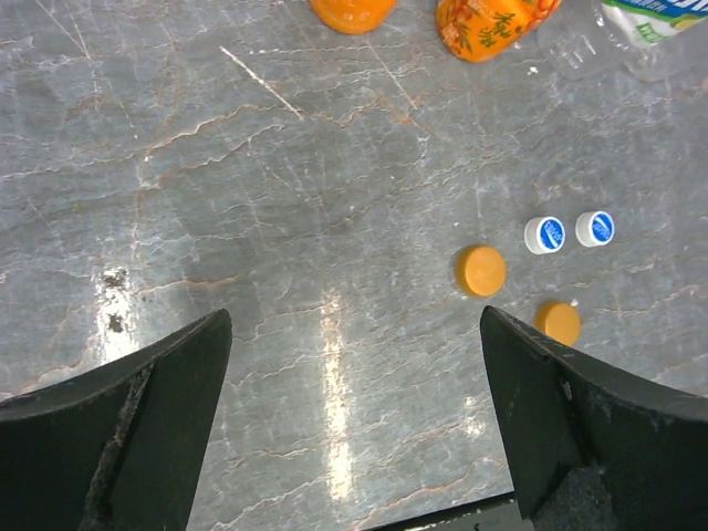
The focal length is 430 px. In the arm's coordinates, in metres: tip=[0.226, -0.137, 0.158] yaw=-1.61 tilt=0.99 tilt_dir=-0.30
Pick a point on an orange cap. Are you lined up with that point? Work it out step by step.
Orange cap: pixel (556, 318)
Where the gripper would land if lowered straight down: (278, 309)
Error right in the picture ~ 0.226 m
Error up in the picture ~ -0.011 m
Picture right, in the arm's axes = (cos(yaw), sin(yaw)) = (cos(-1.61), sin(-1.61)) = (-0.039, -0.999)
Picture up, in the arm's axes = (-sin(yaw), cos(yaw)) = (0.999, -0.039)
Move = error right * picture right + error up * picture up = 0.226 * (-0.039, -0.999) + (-0.011) * (0.999, -0.039) = (-0.020, -0.225) m
New position = tip + move = (0.226, -0.137) + (-0.020, -0.225) = (0.206, -0.362) m
Distance to move = sqrt((-0.020)**2 + (-0.225)**2) = 0.226 m
Lined up (within 0.02 m)? 0.226 >= 0.02, so no
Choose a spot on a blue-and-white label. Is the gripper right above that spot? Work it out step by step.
Blue-and-white label: pixel (551, 229)
Where the gripper would land if lowered straight down: (278, 309)
Error right in the picture ~ 0.216 m
Error up in the picture ~ 0.061 m
Picture right, in the arm's axes = (cos(yaw), sin(yaw)) = (cos(-1.61), sin(-1.61)) = (-0.039, -0.999)
Picture up, in the arm's axes = (-sin(yaw), cos(yaw)) = (0.999, -0.039)
Move = error right * picture right + error up * picture up = 0.216 * (-0.039, -0.999) + 0.061 * (0.999, -0.039) = (0.053, -0.218) m
New position = tip + move = (0.226, -0.137) + (0.053, -0.218) = (0.279, -0.355) m
Distance to move = sqrt(0.053**2 + (-0.218)**2) = 0.224 m
Lined up (within 0.02 m)? 0.224 >= 0.02, so no
